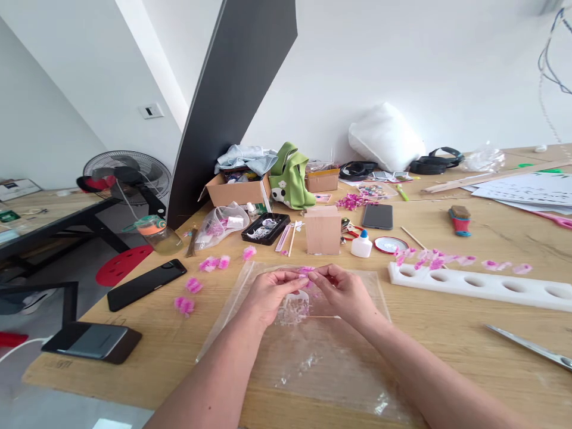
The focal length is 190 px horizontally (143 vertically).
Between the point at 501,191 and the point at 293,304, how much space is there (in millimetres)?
864

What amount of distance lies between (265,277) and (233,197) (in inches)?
16.31

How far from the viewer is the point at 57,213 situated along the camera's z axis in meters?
0.933

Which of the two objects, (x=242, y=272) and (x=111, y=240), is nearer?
(x=242, y=272)

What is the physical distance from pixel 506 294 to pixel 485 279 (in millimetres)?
36

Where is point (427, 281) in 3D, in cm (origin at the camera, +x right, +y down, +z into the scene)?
(26.3, 16.5, 37.2)

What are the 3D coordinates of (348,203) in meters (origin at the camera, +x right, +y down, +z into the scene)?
(0.222, -0.054, 0.693)

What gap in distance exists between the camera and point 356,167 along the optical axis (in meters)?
1.025

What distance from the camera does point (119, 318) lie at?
36.4cm

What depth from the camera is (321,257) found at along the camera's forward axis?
1.560 feet

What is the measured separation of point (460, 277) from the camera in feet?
1.218

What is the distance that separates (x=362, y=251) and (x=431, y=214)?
0.336 metres

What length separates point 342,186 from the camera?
2.853ft

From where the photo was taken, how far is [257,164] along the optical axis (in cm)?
65.7

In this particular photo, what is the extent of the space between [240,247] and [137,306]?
0.281 meters

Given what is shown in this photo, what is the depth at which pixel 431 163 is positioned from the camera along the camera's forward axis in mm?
919

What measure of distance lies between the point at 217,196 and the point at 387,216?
554mm

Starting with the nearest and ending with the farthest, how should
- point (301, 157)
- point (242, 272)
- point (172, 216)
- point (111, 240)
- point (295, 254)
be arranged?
1. point (242, 272)
2. point (295, 254)
3. point (172, 216)
4. point (301, 157)
5. point (111, 240)

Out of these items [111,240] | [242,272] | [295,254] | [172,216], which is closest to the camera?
[242,272]

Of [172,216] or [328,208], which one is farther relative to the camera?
[328,208]

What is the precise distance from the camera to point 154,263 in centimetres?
49.7

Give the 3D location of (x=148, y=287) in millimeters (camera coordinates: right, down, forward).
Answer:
(-333, 235, 427)
